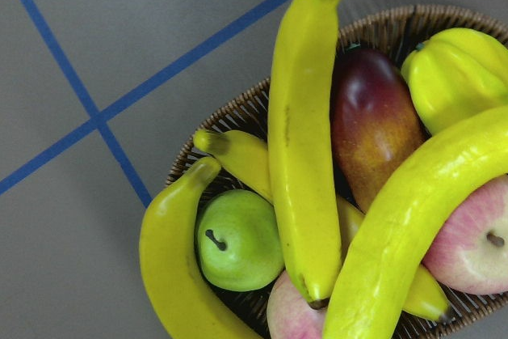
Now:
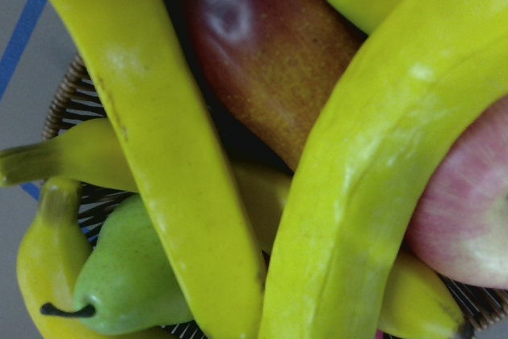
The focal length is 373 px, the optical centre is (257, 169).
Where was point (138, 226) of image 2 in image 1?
[251, 206]
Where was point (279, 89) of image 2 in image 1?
[379, 144]
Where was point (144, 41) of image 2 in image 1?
[317, 97]
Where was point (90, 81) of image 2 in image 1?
[243, 107]
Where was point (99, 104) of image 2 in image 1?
[237, 123]
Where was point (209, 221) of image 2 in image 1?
[320, 207]
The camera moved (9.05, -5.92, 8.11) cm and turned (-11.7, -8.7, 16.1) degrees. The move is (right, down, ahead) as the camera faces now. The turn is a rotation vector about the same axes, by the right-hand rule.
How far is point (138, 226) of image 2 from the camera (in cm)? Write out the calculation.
Match in image 1: (251, 206)
Lens distortion: small
Corrected for the turn = (251, 206) rotated by (11.7, 8.7, -16.1) degrees = (307, 123)
Parallax in x = 307 − 138 = 169 px
Pixels from centre = 307 − 257 = 50 px
Depth = (focal length × move right − pixels from centre × move ahead) / parallax = (373 × 9.05 − 50 × 8.11) / 169 = (3375.65 − 405.5) / 169 = 2970.15 / 169 = 17.6 cm
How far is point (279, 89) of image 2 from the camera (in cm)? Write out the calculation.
Match in image 1: (379, 144)
Lens distortion: small
Corrected for the turn = (379, 144) rotated by (11.7, 8.7, -16.1) degrees = (428, 16)
Parallax in x = 428 − 279 = 149 px
Pixels from centre = 428 − 257 = 171 px
Depth = (focal length × move right − pixels from centre × move ahead) / parallax = (373 × 9.05 − 171 × 8.11) / 149 = (3375.65 − 1386.81) / 149 = 1988.84 / 149 = 13.3 cm
